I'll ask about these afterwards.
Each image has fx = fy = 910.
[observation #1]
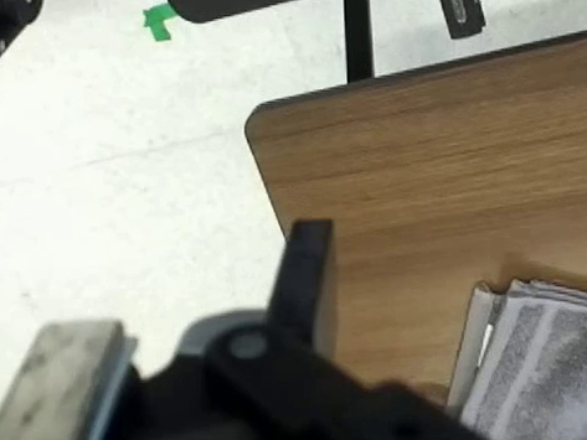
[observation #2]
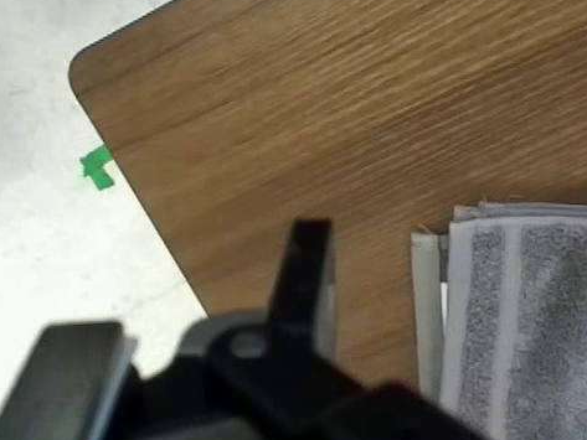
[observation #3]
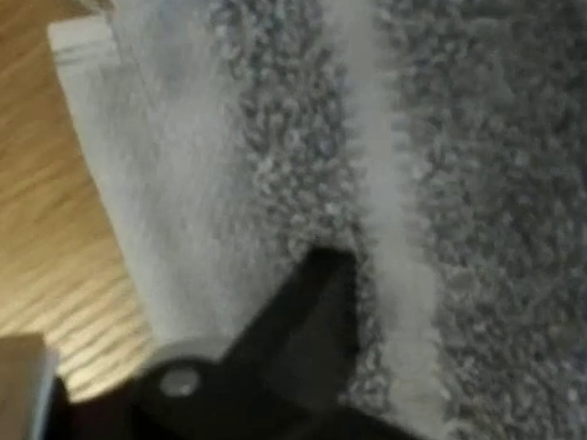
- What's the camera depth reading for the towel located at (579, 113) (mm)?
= 137
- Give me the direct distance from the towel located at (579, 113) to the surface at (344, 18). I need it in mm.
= 40
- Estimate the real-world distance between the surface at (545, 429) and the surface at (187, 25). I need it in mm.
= 95
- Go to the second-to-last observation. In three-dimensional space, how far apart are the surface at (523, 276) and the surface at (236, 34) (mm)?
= 198
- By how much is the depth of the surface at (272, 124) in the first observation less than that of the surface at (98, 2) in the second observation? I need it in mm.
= 594
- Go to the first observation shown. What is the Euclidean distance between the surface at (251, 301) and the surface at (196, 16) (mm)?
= 1148
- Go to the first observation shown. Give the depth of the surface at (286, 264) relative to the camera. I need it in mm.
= 139
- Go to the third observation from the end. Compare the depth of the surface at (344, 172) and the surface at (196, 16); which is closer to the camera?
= surface at (196, 16)
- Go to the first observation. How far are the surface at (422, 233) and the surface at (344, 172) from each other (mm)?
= 71
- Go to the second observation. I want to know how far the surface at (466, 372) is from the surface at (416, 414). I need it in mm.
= 421
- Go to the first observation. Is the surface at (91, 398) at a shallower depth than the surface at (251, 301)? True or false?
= True
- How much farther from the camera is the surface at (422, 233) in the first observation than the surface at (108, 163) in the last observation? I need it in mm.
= 470
